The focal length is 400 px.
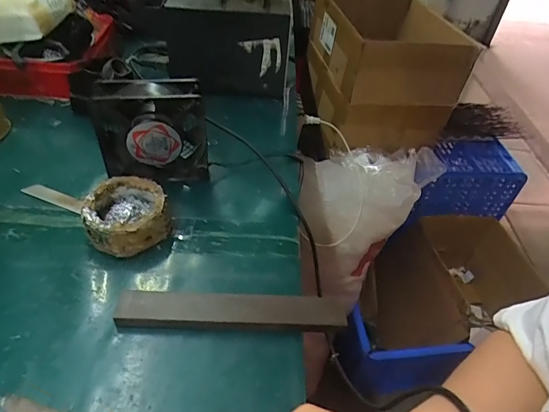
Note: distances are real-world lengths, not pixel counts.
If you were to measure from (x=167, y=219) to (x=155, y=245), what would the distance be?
3.4 centimetres

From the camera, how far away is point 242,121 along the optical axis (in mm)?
614

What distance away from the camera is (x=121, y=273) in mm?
403

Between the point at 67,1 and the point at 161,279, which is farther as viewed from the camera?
the point at 67,1

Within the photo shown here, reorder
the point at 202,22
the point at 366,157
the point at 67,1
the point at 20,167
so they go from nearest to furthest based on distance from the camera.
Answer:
the point at 20,167 < the point at 202,22 < the point at 67,1 < the point at 366,157

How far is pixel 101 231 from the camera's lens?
39.3cm

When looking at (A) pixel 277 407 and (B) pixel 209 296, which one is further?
(B) pixel 209 296

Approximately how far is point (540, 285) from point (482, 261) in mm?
208

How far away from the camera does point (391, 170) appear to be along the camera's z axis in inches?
32.76

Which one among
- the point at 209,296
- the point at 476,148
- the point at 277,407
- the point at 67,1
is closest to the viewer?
the point at 277,407

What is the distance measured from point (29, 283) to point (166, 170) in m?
0.191

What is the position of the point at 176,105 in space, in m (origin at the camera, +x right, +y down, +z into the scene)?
(-0.109, -0.111, 0.440)

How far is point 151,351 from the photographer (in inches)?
13.69

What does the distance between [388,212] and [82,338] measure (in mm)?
600

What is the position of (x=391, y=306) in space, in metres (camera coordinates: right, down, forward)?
(0.322, 0.276, 1.092)

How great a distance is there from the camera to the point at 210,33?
0.554 metres

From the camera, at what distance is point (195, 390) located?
1.079 feet

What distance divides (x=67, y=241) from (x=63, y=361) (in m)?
0.135

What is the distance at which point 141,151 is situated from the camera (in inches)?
18.14

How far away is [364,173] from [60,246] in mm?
577

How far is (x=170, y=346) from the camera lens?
1.154 ft

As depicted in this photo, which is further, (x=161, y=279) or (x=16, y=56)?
(x=16, y=56)

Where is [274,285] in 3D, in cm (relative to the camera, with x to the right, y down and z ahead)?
(0.0, 7.9, 39.7)
